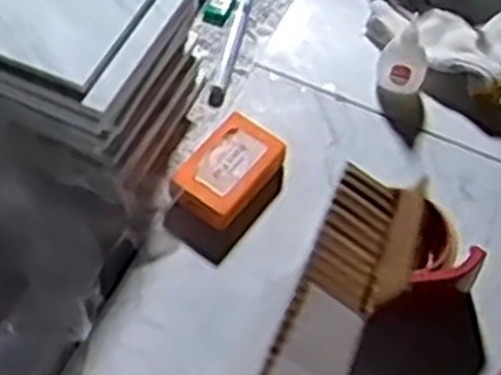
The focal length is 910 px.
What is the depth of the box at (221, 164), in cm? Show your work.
Edges: (266, 129), (190, 211)
Physical span: about 9.6 cm
Span in the image = sqrt((266 - 190)^2 + (211 - 129)^2) = 112 px
Depth = focal length * physical span / span in the image = 910 * 9.6 / 112 = 78.0 cm
